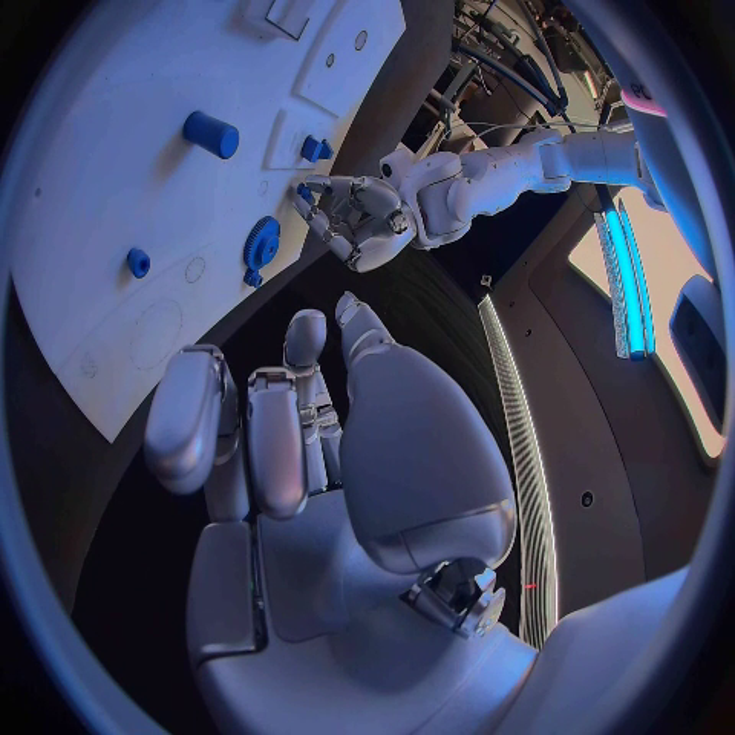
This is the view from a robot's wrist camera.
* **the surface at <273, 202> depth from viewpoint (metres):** 0.22
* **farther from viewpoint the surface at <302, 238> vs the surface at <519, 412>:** surface at <519, 412>
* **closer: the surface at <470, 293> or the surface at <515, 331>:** surface at <515, 331>
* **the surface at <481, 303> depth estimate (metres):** 2.83
